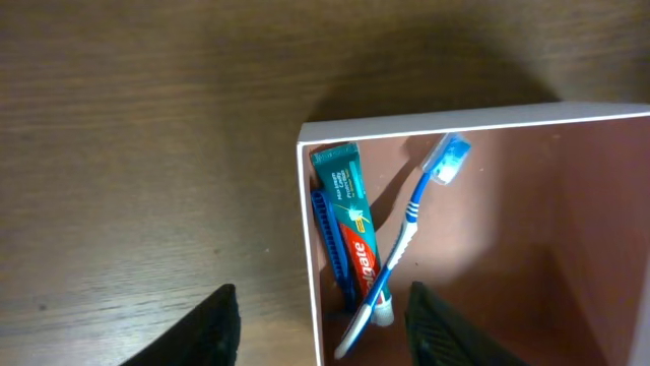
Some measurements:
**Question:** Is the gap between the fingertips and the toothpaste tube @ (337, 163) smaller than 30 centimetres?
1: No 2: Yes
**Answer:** 2

